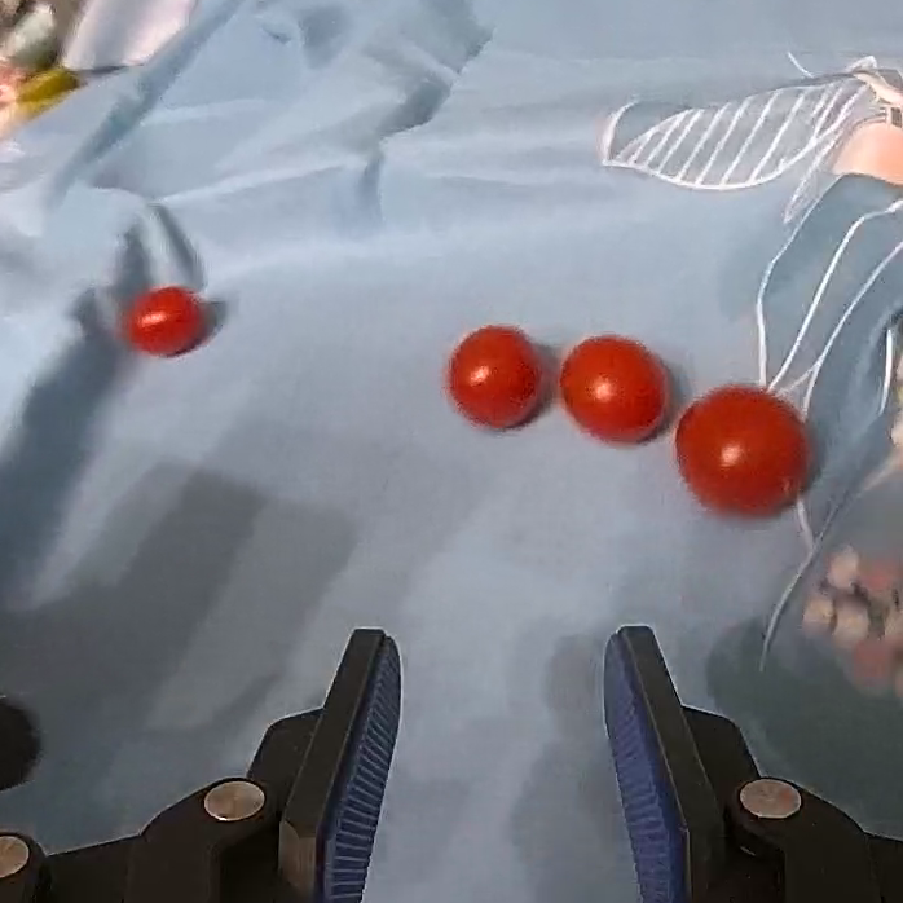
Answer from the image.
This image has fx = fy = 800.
After a vertical flip of this frame, where would the brighter red tomato at [739, 437] appear: left or right? right
Would someone who claims the brighter red tomato at [739, 437] lies left of the image centre be mistaken? yes
